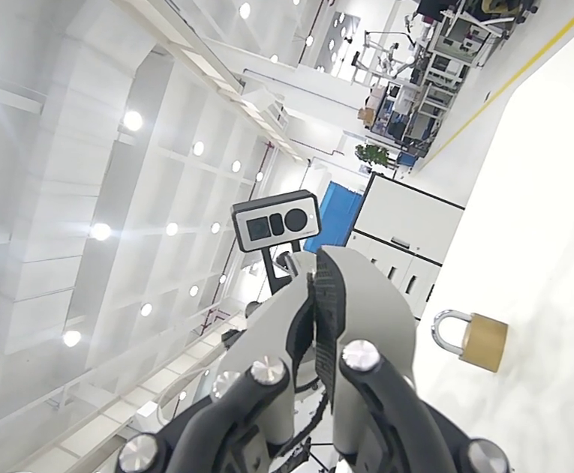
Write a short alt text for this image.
A gripper beside a padlock on a white surface in a bright workshop-like room.

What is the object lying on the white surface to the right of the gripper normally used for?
Locking things shut

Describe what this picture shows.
A robot gripper is held near a brass padlock on a white surface, in a large, bright indoor space with cabinets, carts and many ceiling lights, seen at a tilt.

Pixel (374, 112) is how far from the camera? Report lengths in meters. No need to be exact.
5.8 m

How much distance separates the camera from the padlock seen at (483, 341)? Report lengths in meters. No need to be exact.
0.3 m

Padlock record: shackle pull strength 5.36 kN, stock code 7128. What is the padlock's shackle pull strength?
The padlock's shackle pull strength is 5.36 kN.

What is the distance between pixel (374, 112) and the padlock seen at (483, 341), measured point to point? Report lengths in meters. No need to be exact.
6.0 m

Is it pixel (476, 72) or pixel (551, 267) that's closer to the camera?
Pixel (551, 267)

